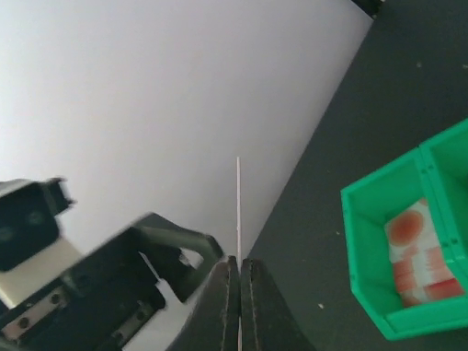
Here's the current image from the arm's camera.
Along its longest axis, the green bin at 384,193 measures 7.3 inches.
